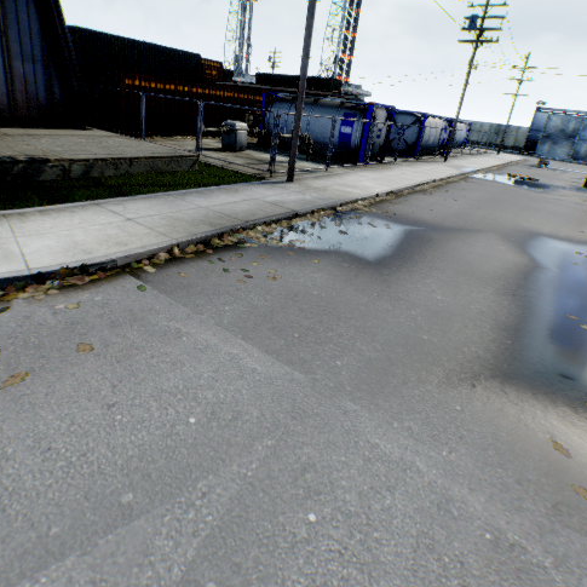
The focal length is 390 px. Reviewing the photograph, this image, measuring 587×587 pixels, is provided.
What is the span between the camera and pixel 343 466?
3.28 m

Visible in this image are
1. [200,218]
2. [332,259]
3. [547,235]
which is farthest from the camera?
[547,235]

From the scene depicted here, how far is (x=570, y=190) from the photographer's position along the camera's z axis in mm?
21971

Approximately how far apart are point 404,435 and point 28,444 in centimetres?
311

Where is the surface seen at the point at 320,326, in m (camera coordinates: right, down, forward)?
(0.35, 0.40, 5.16)

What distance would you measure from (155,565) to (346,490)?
1.39 meters

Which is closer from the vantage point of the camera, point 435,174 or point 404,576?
point 404,576

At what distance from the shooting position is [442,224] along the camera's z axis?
36.1 feet

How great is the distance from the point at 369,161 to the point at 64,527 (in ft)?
66.1

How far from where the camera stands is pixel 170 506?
2781mm

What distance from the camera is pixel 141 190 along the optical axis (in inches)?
377

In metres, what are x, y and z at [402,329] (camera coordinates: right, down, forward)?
(1.47, 0.46, 5.37)

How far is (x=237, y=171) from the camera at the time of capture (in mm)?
13550

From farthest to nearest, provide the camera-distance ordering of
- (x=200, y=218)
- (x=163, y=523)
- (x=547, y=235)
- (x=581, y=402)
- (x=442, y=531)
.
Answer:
1. (x=547, y=235)
2. (x=200, y=218)
3. (x=581, y=402)
4. (x=442, y=531)
5. (x=163, y=523)

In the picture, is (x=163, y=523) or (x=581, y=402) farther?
(x=581, y=402)

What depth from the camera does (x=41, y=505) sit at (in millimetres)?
2659

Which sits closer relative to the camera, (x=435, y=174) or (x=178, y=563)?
(x=178, y=563)

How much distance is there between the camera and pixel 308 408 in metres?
3.80

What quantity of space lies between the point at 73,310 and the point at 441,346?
4.63 metres

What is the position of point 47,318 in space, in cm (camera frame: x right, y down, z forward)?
(-287, 28, 448)

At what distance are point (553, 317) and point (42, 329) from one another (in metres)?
7.23

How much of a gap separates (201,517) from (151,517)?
1.07 feet

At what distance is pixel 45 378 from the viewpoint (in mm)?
3658
